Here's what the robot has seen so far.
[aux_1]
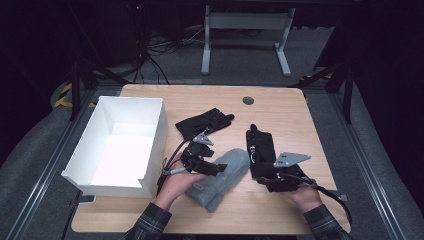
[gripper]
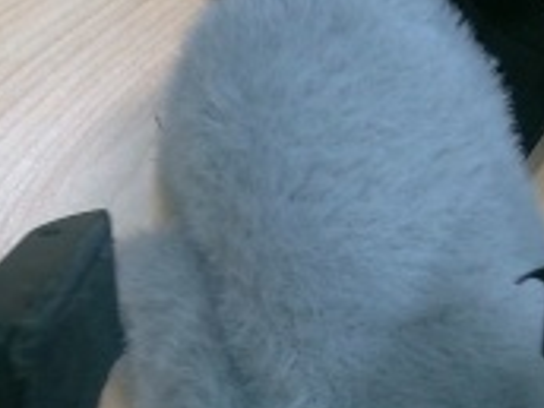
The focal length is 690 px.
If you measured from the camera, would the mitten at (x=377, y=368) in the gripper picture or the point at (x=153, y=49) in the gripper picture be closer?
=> Looks like the mitten at (x=377, y=368) in the gripper picture.
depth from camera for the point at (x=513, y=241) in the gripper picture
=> Looks like 12.5 centimetres.
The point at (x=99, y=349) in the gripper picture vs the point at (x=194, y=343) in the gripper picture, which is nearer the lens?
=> the point at (x=99, y=349) in the gripper picture
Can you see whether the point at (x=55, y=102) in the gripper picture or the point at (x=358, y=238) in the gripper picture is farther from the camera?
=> The point at (x=55, y=102) in the gripper picture is deeper.
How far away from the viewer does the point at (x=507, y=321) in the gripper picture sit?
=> Its depth is about 11.7 centimetres.
